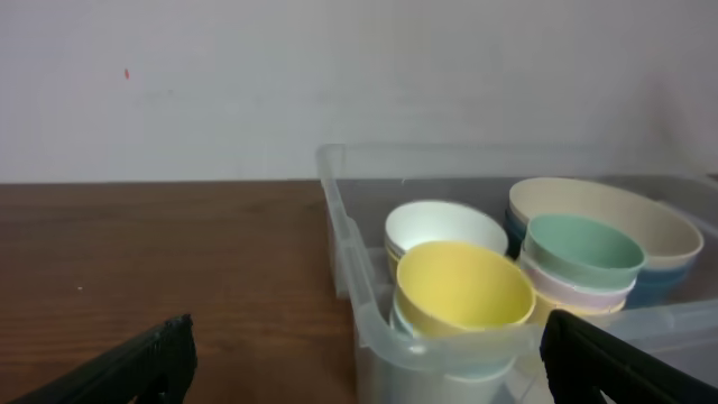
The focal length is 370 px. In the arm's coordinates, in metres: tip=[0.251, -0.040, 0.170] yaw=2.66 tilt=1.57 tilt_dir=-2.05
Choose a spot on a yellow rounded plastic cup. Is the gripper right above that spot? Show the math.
Yellow rounded plastic cup: pixel (465, 293)
Going straight down, the gripper lands: below the image
Gap right in the image: about 0.074 m
Gap up in the image: about 0.114 m
Image right, in the arm's axes = (cos(yaw), sin(yaw)) = (cos(2.66), sin(2.66)) = (-0.886, 0.463)
Image up, in the arm's axes = (-sin(yaw), cos(yaw)) = (-0.463, -0.886)
Move = gap right * image right + gap up * image up = 0.074 * (-0.886, 0.463) + 0.114 * (-0.463, -0.886) = (-0.118, -0.067) m
Target = tip + move = (0.251, -0.040) + (-0.118, -0.067) = (0.133, -0.107) m
Distance to move = sqrt((-0.118)^2 + (-0.067)^2) = 0.136 m
Lined up (within 0.02 m)? 0.136 >= 0.02, so no
